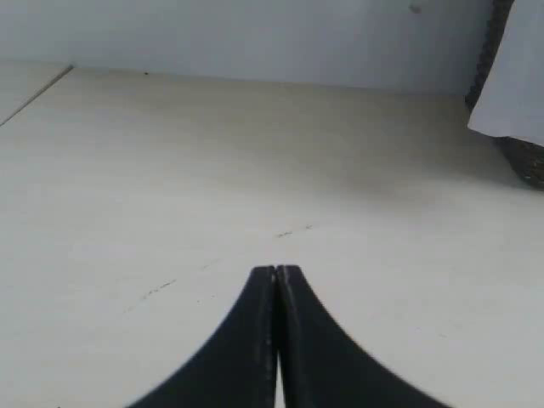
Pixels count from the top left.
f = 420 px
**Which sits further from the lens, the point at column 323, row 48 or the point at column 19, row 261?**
point at column 323, row 48

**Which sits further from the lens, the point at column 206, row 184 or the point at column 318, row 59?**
point at column 318, row 59

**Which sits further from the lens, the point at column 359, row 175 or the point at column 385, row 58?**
point at column 385, row 58

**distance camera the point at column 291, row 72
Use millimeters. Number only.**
652

